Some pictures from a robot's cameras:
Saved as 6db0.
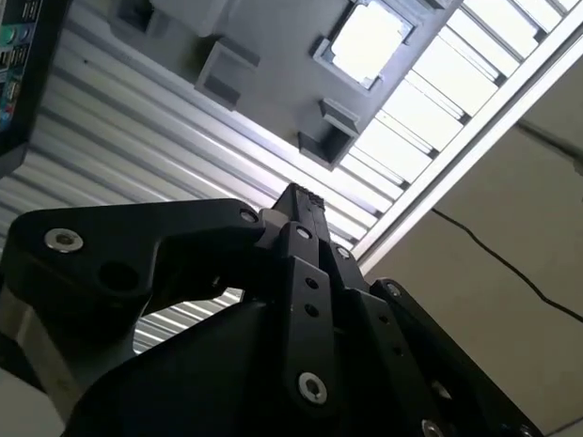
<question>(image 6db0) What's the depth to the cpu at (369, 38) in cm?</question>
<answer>27.7 cm</answer>
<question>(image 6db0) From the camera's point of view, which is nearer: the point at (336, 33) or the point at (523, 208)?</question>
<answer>the point at (336, 33)</answer>
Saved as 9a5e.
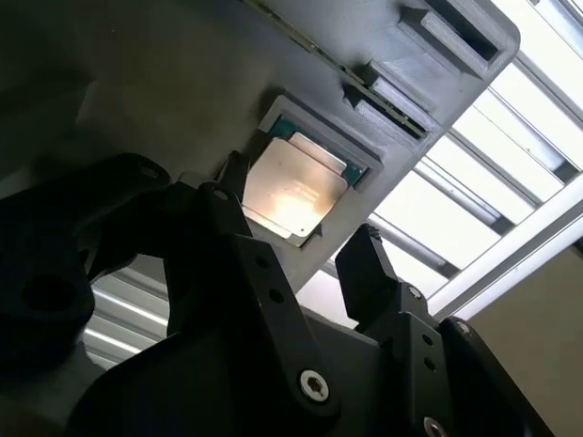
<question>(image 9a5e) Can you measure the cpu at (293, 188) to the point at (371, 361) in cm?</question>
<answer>10.0 cm</answer>
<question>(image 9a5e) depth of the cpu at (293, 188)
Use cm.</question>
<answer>17.2 cm</answer>
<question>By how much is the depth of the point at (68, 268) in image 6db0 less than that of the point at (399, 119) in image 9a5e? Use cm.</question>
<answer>8.0 cm</answer>
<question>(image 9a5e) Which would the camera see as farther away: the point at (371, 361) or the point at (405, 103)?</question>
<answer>the point at (405, 103)</answer>
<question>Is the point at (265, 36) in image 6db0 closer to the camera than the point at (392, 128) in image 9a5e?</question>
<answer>no</answer>
